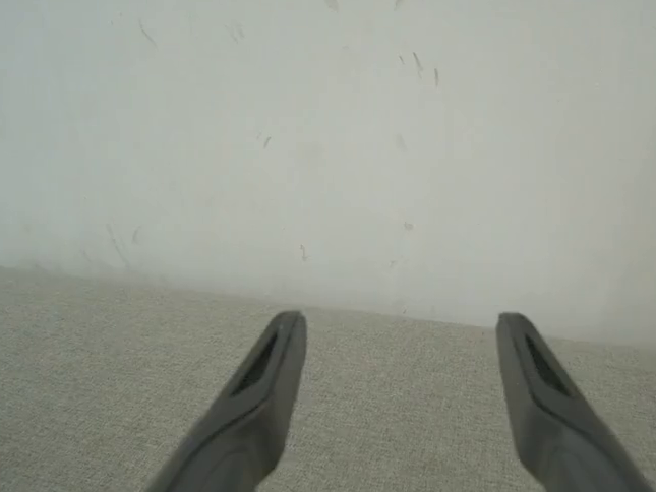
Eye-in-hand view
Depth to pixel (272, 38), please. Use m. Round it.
around 0.48 m

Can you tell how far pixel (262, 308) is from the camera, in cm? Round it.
around 46 cm

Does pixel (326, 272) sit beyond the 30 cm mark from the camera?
yes

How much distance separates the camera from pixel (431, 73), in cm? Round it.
around 44 cm

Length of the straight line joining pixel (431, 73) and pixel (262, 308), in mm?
around 258 mm

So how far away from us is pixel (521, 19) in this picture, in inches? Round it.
around 16 in

